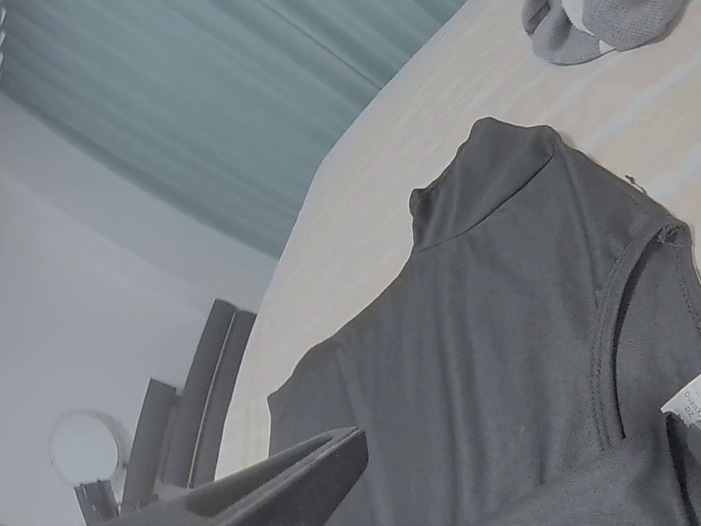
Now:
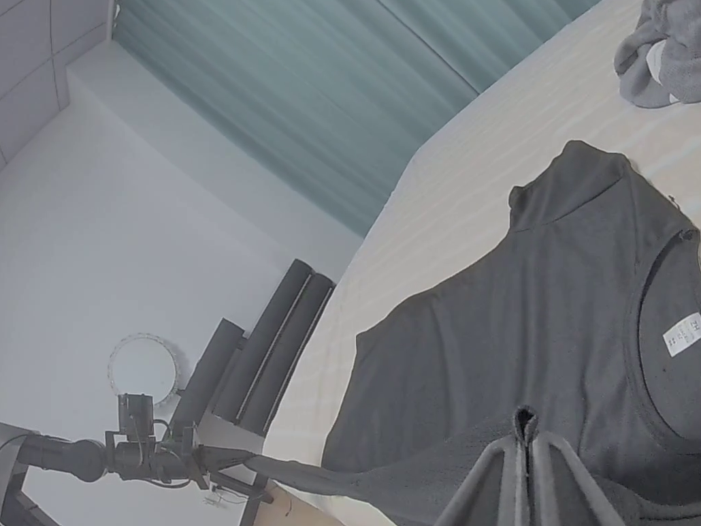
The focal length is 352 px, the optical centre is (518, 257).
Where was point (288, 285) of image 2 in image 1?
[213, 329]
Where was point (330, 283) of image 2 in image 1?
[253, 321]
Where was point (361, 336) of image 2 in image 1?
[272, 398]
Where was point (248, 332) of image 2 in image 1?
[180, 388]
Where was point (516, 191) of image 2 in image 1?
[417, 196]
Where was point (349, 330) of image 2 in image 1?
[263, 388]
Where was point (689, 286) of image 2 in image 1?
[688, 320]
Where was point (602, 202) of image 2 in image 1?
[529, 196]
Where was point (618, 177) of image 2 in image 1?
[547, 158]
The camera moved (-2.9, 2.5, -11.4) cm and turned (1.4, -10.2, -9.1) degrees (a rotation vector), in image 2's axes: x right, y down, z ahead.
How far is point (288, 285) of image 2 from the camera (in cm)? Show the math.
Same point in image 1: (213, 329)
Lens distortion: too large to triangulate
Depth ≈ 219.1 cm
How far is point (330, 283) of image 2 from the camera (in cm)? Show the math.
Same point in image 1: (253, 321)
Lens distortion: too large to triangulate
Depth ≈ 239.3 cm
